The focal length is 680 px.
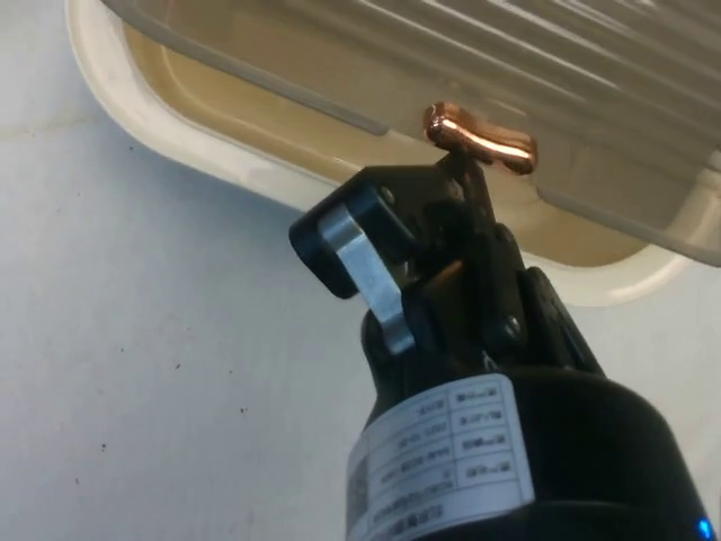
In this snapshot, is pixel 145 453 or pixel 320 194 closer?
pixel 320 194

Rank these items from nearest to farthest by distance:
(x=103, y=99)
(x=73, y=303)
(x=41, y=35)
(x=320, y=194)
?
1. (x=103, y=99)
2. (x=320, y=194)
3. (x=41, y=35)
4. (x=73, y=303)

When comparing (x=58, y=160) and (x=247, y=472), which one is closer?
(x=58, y=160)

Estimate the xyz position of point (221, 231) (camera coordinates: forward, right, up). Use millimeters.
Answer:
(472, -97, 35)

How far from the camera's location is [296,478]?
0.525m

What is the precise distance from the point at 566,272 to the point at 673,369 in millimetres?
229

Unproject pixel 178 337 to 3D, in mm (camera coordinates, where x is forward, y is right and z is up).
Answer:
(485, -130, -39)

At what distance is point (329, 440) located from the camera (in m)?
0.521

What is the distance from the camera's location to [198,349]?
0.489 meters

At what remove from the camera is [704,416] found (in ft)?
1.852

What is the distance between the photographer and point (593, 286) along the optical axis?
0.382m

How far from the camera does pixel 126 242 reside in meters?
0.464

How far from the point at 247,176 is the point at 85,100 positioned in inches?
7.06

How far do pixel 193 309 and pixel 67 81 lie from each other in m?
0.167

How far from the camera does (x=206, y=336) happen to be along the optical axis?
1.600 ft

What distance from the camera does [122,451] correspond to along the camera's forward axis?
499 mm

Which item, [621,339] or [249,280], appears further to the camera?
[621,339]

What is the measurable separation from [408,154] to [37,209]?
0.810ft

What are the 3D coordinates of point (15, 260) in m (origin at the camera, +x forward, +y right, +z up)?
(0.457, -0.230, 0.014)

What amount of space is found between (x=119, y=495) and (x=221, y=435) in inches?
3.36

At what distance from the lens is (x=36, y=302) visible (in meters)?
0.465

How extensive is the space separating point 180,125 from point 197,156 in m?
0.015

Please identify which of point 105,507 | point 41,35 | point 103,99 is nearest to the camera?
point 103,99
